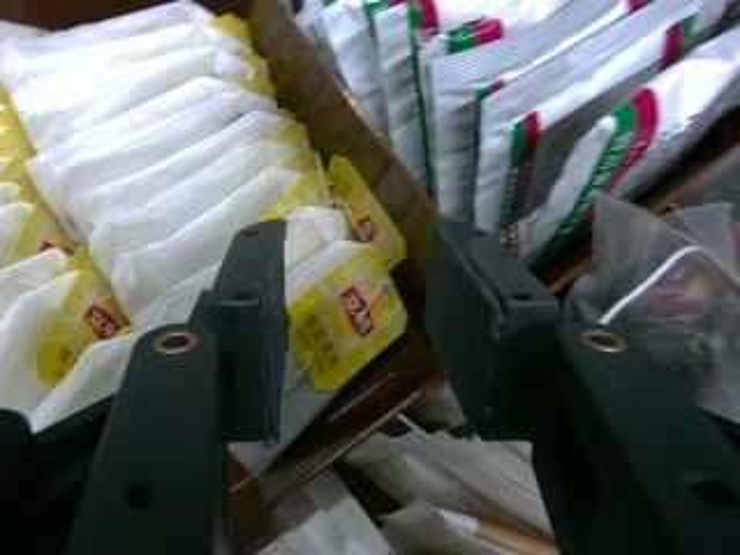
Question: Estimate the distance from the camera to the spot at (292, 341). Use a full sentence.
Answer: Relative to the camera, the spot at (292, 341) sits at a depth of 117 mm.

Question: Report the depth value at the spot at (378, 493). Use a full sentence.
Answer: Looking through the camera, the spot at (378, 493) is about 103 mm away.

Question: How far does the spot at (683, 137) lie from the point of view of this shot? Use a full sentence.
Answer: Measured from the camera, the spot at (683, 137) is 118 mm away.

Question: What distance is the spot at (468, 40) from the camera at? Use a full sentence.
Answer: Relative to the camera, the spot at (468, 40) sits at a depth of 107 mm.

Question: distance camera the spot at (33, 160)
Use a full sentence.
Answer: The distance from the camera to the spot at (33, 160) is 104 mm.

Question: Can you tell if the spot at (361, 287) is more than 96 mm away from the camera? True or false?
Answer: True

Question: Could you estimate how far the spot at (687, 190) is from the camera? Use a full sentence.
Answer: The spot at (687, 190) appears at a camera distance of 122 mm.

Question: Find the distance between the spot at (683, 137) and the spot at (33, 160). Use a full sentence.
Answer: The real-world distance between the spot at (683, 137) and the spot at (33, 160) is approximately 145 mm.

